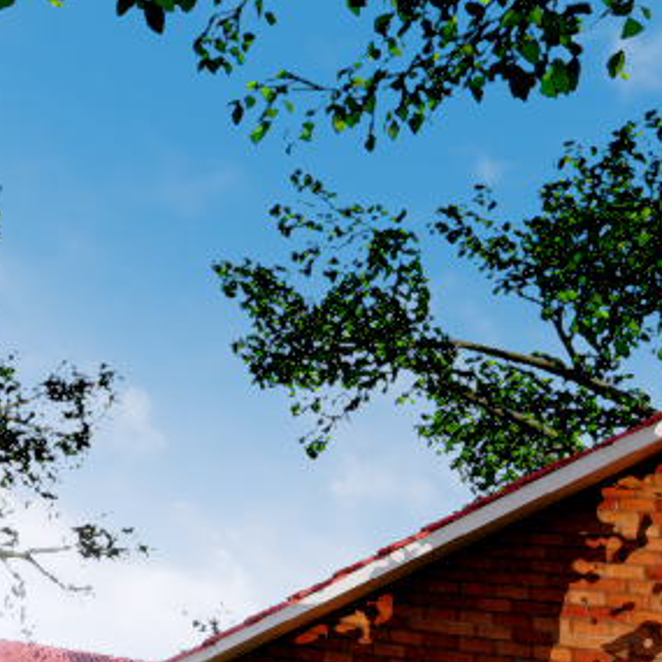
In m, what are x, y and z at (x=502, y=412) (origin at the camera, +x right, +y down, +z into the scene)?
(5.13, 2.45, 24.53)

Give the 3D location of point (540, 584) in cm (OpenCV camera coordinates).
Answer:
(182, 227, 727)

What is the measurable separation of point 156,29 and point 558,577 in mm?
6321

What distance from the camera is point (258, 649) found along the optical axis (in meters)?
7.62

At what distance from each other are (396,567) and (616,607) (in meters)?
1.88

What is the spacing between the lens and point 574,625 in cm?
700

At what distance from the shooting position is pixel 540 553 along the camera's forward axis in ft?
24.3

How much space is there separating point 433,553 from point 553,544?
1.10 meters

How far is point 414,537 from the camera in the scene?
751 cm

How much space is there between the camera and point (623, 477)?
762cm

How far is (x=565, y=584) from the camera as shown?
23.7ft

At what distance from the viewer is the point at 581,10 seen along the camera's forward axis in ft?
7.76

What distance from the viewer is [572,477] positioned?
744cm

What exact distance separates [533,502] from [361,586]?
1.81 metres

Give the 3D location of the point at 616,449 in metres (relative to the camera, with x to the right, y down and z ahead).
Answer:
(2.57, 1.07, 7.47)

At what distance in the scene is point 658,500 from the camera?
7.41 metres
